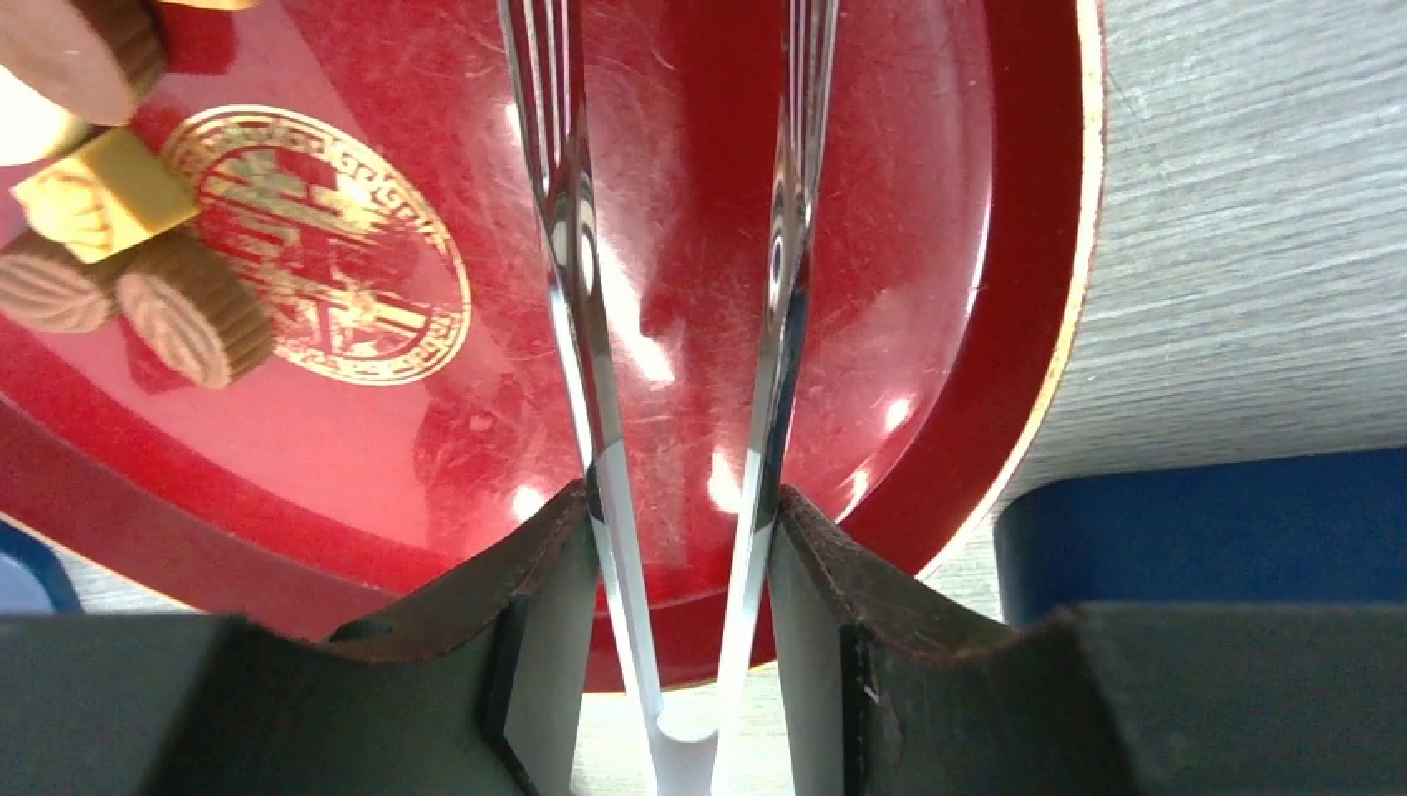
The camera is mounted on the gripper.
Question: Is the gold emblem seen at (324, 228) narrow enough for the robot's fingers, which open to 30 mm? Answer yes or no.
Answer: No

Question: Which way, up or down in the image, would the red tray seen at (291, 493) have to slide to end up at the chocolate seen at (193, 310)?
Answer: Up

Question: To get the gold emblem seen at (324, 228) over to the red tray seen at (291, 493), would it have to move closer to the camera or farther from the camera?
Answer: Farther

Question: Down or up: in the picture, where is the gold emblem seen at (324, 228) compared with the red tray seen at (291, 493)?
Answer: Up

